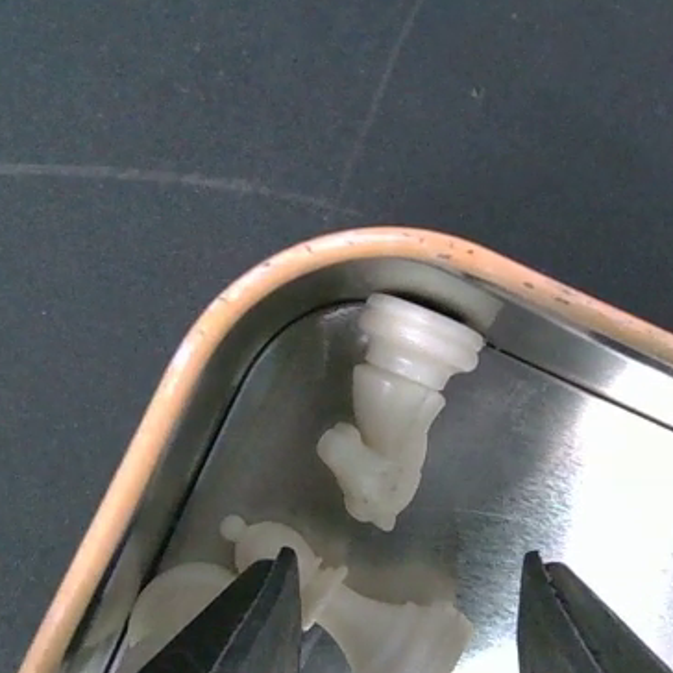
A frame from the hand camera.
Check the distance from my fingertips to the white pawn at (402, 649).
0.7 centimeters
